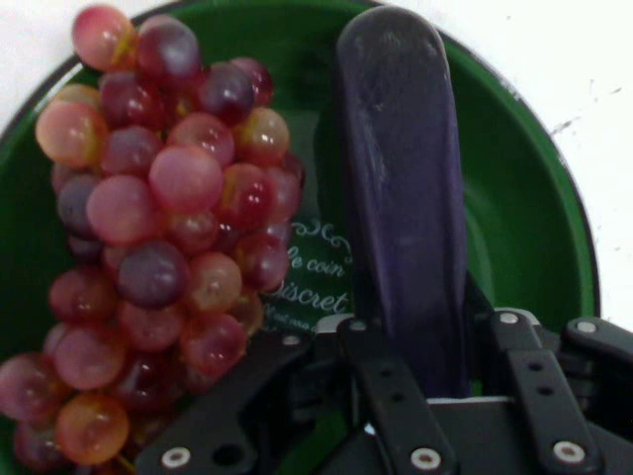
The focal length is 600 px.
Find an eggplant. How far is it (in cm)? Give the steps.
Pixel: (406, 198)
Endpoints: (349, 209), (462, 197)
Size in the image = √((462 − 349)² + (209 − 197)²) = 114 px
Real size ≈ 3.4 cm
Distance = focal length × real size / size in the image = 600 × 3.4 / 114 = 17.9 cm
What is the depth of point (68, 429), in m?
0.18
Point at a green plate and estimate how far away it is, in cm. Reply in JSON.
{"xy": [524, 228], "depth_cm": 23.1}
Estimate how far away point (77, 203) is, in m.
0.18
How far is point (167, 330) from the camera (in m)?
0.18
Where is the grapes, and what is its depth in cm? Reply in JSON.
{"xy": [158, 238], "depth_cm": 17.8}
